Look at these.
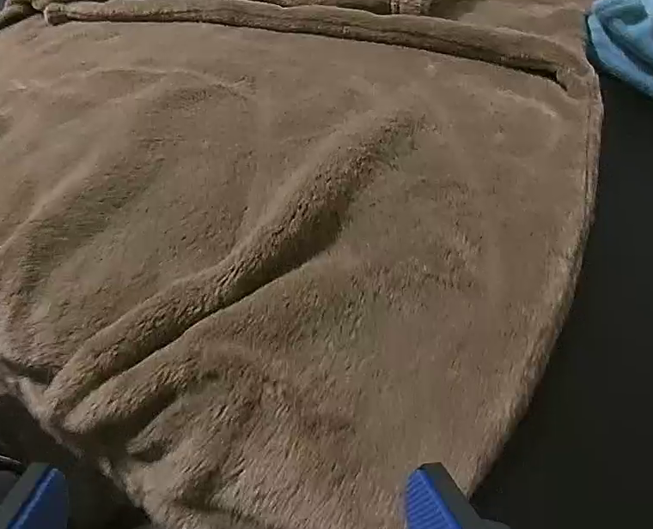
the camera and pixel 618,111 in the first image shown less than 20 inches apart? Yes
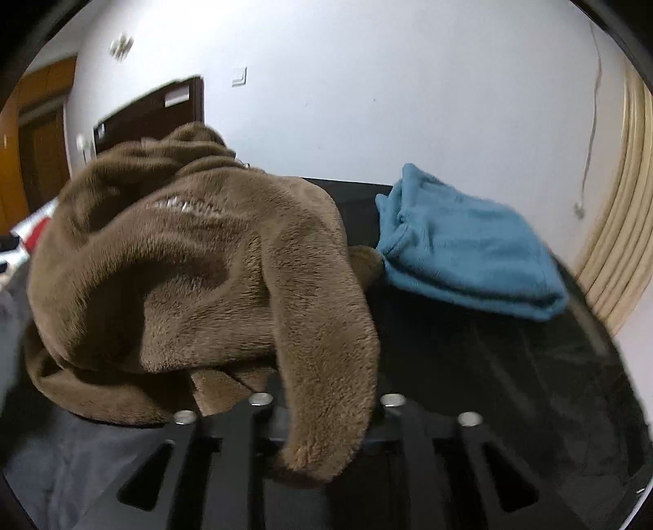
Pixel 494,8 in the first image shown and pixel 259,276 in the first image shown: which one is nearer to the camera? Pixel 259,276 in the first image shown
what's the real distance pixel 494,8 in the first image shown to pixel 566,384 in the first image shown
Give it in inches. Roughly 12.2 inches
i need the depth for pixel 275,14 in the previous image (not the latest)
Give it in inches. Roughly 12.8 inches
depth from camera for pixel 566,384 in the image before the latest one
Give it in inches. Roughly 6.1 inches
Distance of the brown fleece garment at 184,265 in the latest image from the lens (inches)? Roughly 4.0 inches
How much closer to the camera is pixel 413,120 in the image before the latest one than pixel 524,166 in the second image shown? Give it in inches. 16.1 inches
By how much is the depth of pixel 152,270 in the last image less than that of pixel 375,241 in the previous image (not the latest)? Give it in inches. 3.2 inches
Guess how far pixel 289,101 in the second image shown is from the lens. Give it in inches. Roughly 32.2 inches
